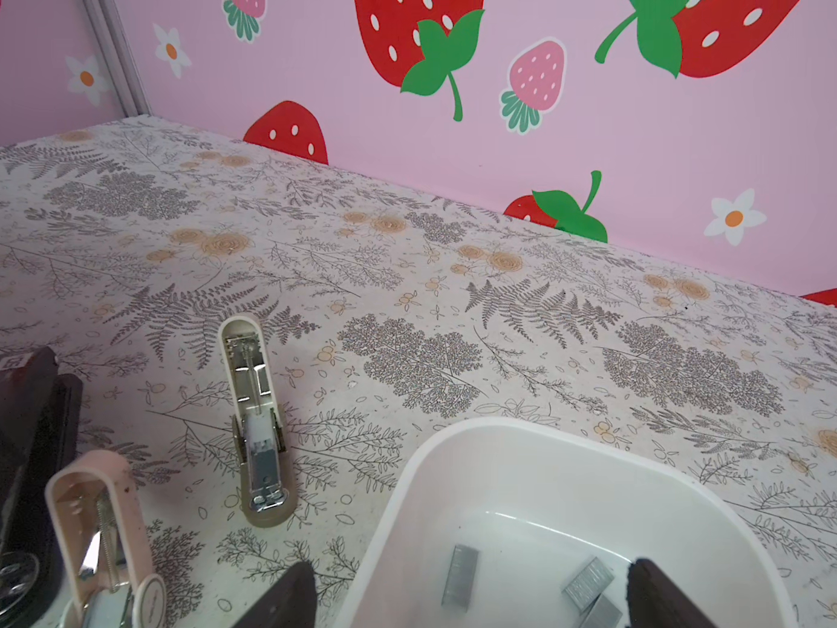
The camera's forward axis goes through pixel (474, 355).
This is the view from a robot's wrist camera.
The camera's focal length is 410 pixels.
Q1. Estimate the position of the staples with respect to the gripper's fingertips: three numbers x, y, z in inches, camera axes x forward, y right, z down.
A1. [4.6, -0.2, 2.4]

